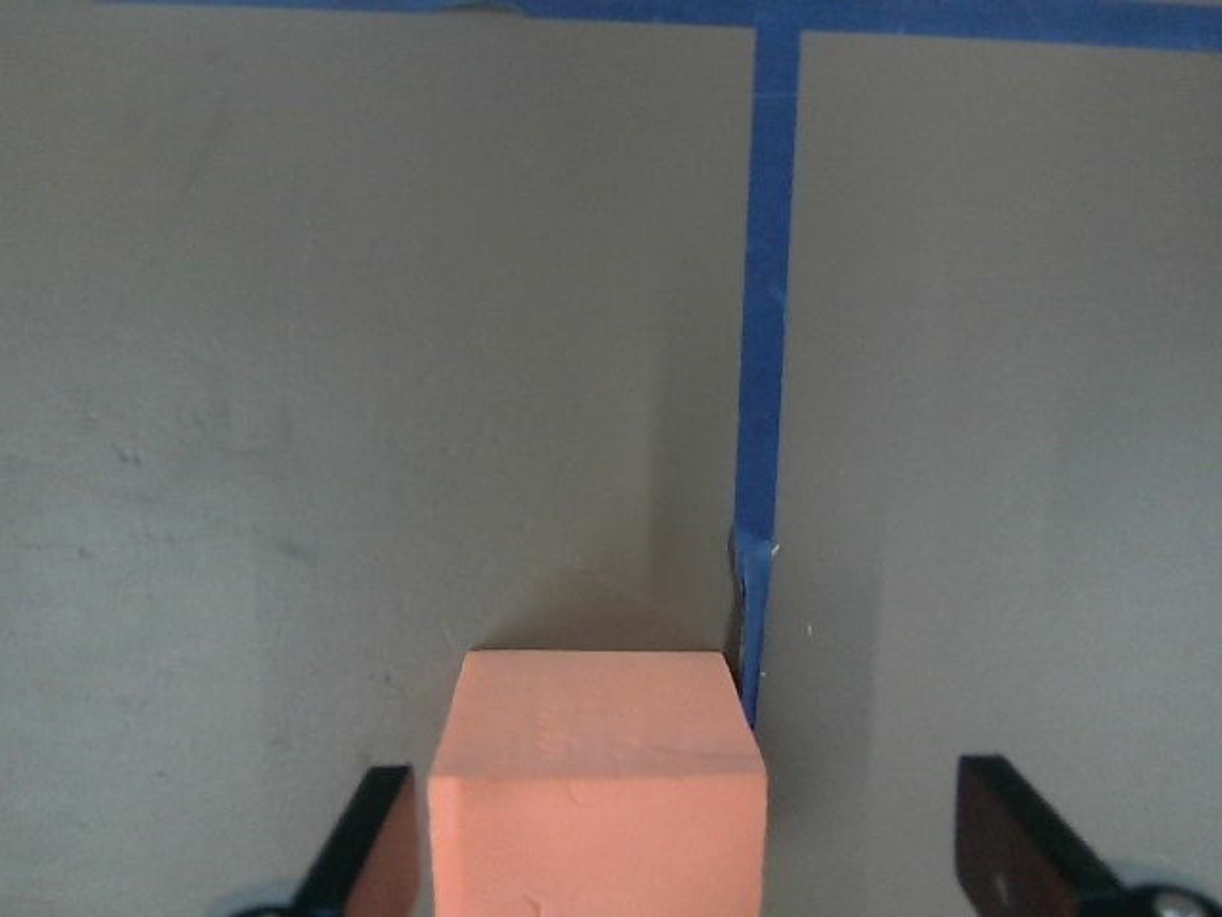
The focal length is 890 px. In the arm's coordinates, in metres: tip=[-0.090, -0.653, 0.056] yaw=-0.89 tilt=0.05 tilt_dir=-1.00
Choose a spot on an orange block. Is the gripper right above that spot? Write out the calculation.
Orange block: pixel (596, 789)
Where the gripper would land: (680, 781)
Error right in the picture: about -0.015 m
Error up in the picture: about 0.002 m
Picture right, in the arm's axes = (cos(yaw), sin(yaw)) = (cos(-0.89), sin(-0.89)) = (0.629, -0.777)
Picture up, in the arm's axes = (-sin(yaw), cos(yaw)) = (0.777, 0.629)
Move = error right * picture right + error up * picture up = -0.015 * (0.629, -0.777) + 0.002 * (0.777, 0.629) = (-0.008, 0.013) m
Goal = tip + move = (-0.090, -0.653) + (-0.008, 0.013) = (-0.098, -0.640) m
Distance to move = sqrt((-0.008)^2 + 0.013^2) = 0.015 m
Lined up (within 0.02 m)? 0.015 < 0.02, so yes
